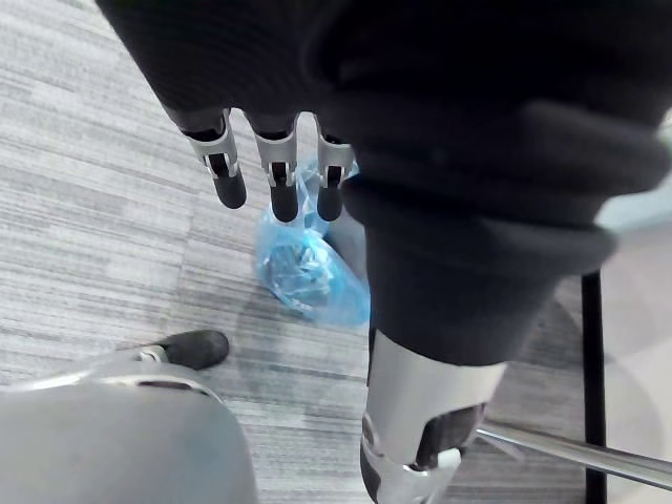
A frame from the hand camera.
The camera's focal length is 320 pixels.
[request] What's the camera's distance to pixel (482, 479) in millimeters? Answer in JSON.
[reply] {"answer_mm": 744}
[request] Which would the camera see as farther away: pixel (406, 439) or the blue bag at (305, 274)? Answer in JSON.
[reply] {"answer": "blue bag at (305, 274)"}
[request] Pixel (138, 422) and pixel (15, 319): which of them is farther from the lens? Answer in JSON.
[reply] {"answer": "pixel (15, 319)"}
[request] what depth is pixel (544, 271) at
In millimeters, please. Answer in JSON.
[reply] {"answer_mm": 61}
[request] Say the depth of pixel (104, 72). In millimeters, please. Answer in JSON.
[reply] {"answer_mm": 583}
[request] What's the distance to pixel (548, 338) from the camera position in millimeters? Answer in JSON.
[reply] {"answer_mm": 919}
[request] Kindly provide the distance between the blue bag at (305, 274) and pixel (406, 439). In millimeters, please. Answer in JSON.
[reply] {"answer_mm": 299}
